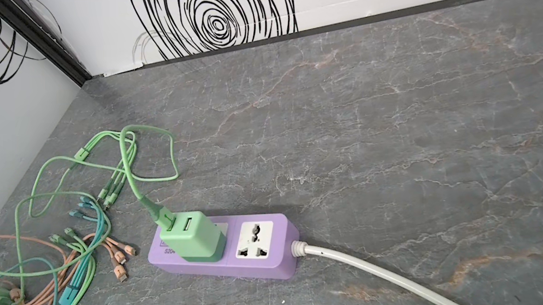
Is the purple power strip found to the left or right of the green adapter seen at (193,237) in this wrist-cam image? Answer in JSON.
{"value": "right"}
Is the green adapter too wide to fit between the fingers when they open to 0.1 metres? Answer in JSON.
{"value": false}
